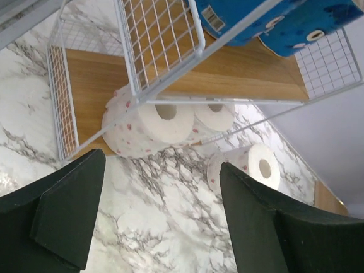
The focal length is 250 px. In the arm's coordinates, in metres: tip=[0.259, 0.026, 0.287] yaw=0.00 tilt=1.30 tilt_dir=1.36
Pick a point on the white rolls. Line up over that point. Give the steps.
White rolls: pixel (151, 128)
Going straight down, the gripper lands at: (52, 202)
Error right in the picture ≈ 0.084 m
Error up in the picture ≈ 0.095 m
Picture right, in the arm's axes = (cos(yaw), sin(yaw)) = (cos(0.00), sin(0.00)) = (1.000, 0.000)
Picture up, in the arm's axes = (-sin(yaw), cos(yaw)) = (0.000, 1.000)
Move = error right · picture right + error up · picture up = 0.084 · (1.000, 0.000) + 0.095 · (0.000, 1.000) = (0.084, 0.095) m
Target = tip + move = (0.259, 0.026) + (0.084, 0.095) = (0.343, 0.121) m
Distance to move = √(0.084² + 0.095²) = 0.127 m
Lined up before the move (within 0.02 m)? 0.127 ≥ 0.02, so no
